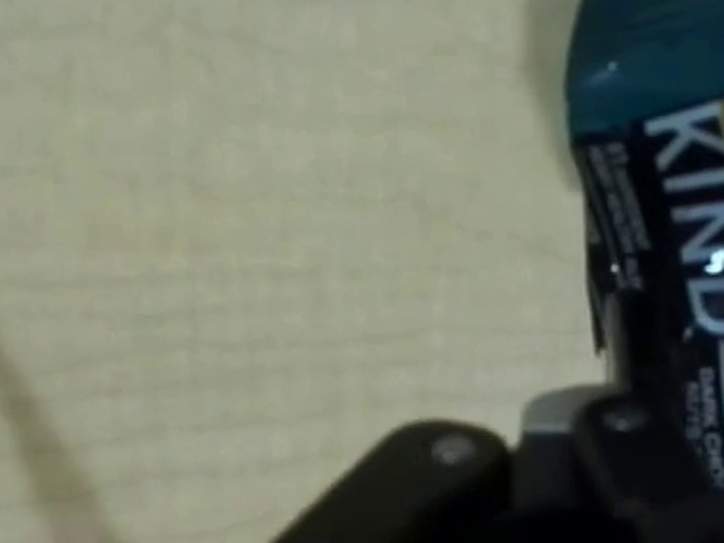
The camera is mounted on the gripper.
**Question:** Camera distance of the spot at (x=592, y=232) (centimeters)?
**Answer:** 18.0

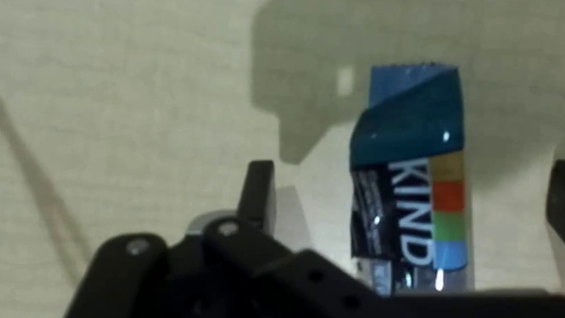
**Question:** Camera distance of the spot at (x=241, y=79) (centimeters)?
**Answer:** 18.0

